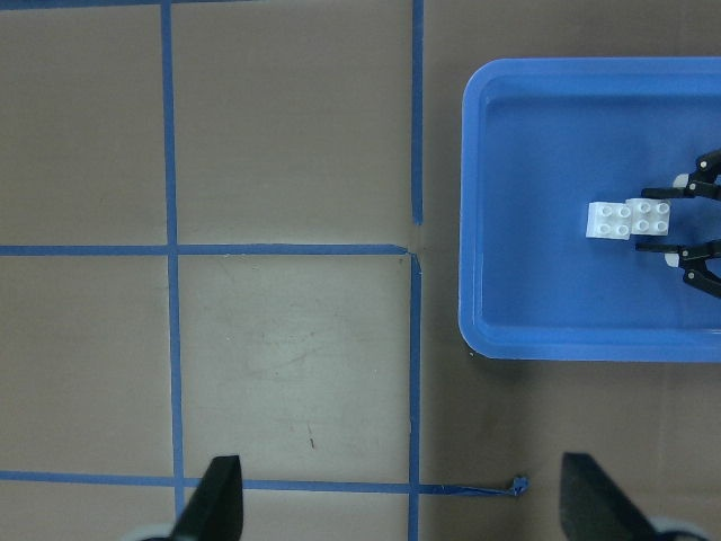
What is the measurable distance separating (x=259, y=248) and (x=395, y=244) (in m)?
0.13

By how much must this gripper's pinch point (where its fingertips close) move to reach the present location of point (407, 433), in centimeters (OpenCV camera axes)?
(3.1, 10.3, 36.1)

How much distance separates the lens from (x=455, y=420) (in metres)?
0.52

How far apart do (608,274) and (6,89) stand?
0.62m

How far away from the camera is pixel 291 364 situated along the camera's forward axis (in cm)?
52.3

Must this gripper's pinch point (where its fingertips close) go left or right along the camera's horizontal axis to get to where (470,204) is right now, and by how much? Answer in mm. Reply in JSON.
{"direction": "right", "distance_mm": 83}

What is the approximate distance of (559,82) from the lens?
18.41 inches

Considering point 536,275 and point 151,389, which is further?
point 151,389

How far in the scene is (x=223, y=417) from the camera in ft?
1.75

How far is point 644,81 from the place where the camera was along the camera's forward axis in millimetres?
463

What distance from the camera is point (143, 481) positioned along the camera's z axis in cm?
54.3

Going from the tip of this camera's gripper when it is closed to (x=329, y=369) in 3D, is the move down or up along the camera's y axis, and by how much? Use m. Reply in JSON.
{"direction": "down", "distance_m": 0.039}

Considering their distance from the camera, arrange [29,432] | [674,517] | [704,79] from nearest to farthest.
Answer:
[704,79] → [674,517] → [29,432]

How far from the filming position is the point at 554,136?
488 mm

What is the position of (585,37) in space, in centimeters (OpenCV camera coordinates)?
(20.5, -21.7, 48.1)

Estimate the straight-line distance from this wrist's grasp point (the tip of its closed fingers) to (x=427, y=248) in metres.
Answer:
0.36

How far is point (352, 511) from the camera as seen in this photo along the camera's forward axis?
53.2cm

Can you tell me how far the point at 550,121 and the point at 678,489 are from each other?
1.244 ft

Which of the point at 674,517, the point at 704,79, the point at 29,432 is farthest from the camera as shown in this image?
the point at 29,432

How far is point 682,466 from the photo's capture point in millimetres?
507

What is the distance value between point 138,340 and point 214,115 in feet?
0.78

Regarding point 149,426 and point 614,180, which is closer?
point 614,180

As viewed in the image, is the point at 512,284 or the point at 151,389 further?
the point at 151,389

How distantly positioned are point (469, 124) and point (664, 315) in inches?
10.22

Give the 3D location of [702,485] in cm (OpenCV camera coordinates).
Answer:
(33.1, 20.8, 50.8)

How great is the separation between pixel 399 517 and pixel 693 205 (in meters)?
0.41

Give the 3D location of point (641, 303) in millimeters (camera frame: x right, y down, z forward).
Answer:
(264, 29, 496)
